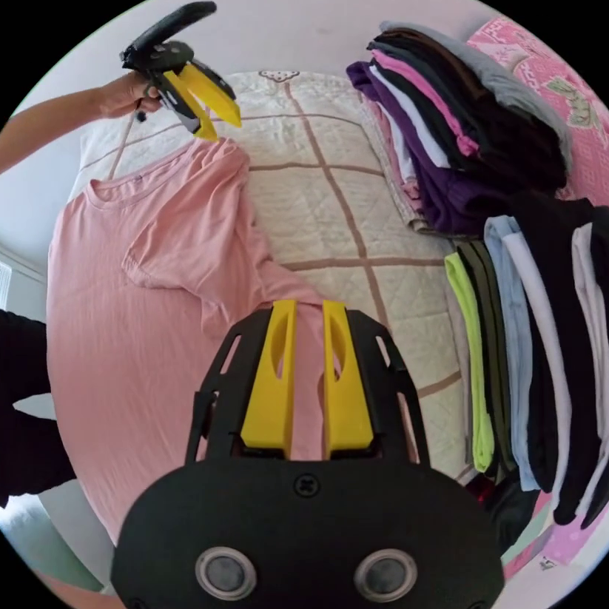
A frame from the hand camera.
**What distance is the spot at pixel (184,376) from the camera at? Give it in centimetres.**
18.5 centimetres.

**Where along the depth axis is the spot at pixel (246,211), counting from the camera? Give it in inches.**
9.5 inches.

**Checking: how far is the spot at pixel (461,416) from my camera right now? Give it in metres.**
0.222 metres.

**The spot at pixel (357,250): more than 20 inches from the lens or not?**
No.

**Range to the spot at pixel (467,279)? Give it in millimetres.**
191 millimetres.

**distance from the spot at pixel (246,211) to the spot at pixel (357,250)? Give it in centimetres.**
14.8 centimetres.

